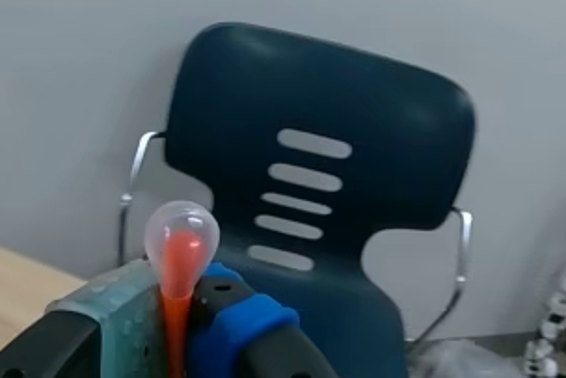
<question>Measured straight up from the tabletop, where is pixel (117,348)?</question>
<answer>26 centimetres</answer>
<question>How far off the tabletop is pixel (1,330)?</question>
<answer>0 centimetres</answer>
